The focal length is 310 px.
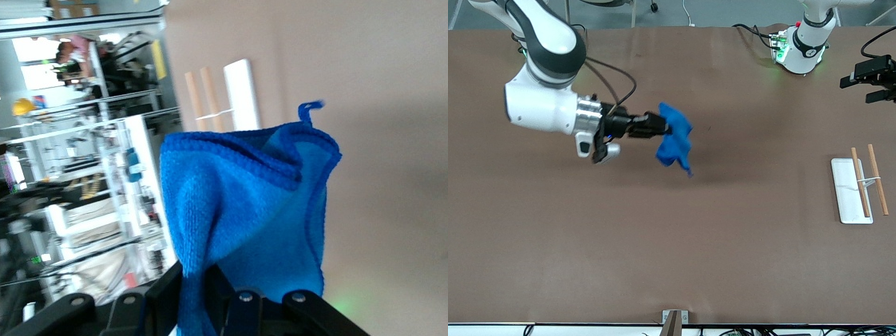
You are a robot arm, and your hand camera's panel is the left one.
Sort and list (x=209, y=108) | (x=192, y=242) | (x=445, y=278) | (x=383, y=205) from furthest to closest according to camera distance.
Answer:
(x=209, y=108), (x=383, y=205), (x=445, y=278), (x=192, y=242)

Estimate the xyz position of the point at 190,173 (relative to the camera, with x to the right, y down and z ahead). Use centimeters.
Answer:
(-1.5, 0.2, 13.9)

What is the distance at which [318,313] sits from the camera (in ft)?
0.327

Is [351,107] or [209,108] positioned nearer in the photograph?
[351,107]

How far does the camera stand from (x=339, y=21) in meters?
0.505

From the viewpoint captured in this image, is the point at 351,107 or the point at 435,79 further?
the point at 351,107

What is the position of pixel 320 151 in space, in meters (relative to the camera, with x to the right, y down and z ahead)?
(0.047, -0.008, 0.152)

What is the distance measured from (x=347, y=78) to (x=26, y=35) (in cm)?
111.1

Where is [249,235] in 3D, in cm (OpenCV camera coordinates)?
(1.1, 3.0, 13.7)

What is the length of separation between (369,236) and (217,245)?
20.25 inches

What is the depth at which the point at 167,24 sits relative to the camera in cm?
123.0

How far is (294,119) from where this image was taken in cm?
67.2

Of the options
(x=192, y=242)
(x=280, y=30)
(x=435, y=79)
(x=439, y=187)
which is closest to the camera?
(x=192, y=242)

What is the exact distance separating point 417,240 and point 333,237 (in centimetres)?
18.8

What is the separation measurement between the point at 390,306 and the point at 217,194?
1.909 ft

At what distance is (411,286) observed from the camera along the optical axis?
20.44 inches

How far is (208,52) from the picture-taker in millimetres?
963

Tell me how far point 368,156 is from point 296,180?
44.6 centimetres

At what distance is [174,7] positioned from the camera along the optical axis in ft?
3.665

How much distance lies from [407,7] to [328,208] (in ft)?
1.262

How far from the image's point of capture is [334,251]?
2.183 feet

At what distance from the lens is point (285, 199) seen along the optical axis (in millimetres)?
135
